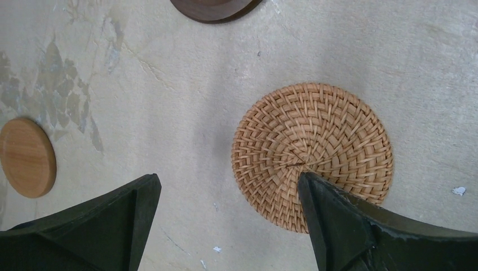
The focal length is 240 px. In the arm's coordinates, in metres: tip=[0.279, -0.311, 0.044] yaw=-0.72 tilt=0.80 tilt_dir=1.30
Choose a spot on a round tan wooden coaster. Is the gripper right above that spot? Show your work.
Round tan wooden coaster: at (27, 153)
Spot straight below the gripper: (246, 169)
Offset right in the image ≈ -0.254 m
Offset up in the image ≈ -0.008 m (measured parallel to the ground, though from here the point appears above the landing spot)
Image right, in the arm's axes = (cos(yaw), sin(yaw)) = (cos(-0.72), sin(-0.72)) = (0.752, -0.659)
Image up, in the arm's axes = (-sin(yaw), cos(yaw)) = (0.659, 0.752)
Move = offset right × image right + offset up × image up = -0.254 × (0.752, -0.659) + (-0.008) × (0.659, 0.752) = (-0.196, 0.161) m
Target = tip + move = (0.279, -0.311) + (-0.196, 0.161) = (0.083, -0.150) m
Length of the move = √((-0.196)² + 0.161²) = 0.254 m
Lined up (within 0.02 m)? 0.254 ≥ 0.02, so no
